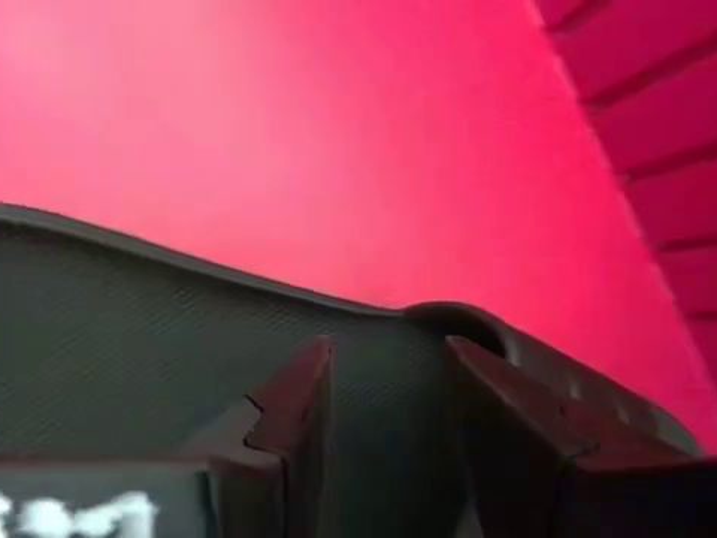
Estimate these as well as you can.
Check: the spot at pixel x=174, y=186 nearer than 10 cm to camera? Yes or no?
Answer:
no
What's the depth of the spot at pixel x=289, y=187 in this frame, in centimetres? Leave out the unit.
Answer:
15.8
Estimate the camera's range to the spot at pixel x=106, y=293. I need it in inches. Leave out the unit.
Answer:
5.0
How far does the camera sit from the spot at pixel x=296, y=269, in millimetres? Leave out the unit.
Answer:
154
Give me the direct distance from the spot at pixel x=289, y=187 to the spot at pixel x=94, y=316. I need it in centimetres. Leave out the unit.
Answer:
6.9
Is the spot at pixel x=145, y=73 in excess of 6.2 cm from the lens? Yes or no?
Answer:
yes
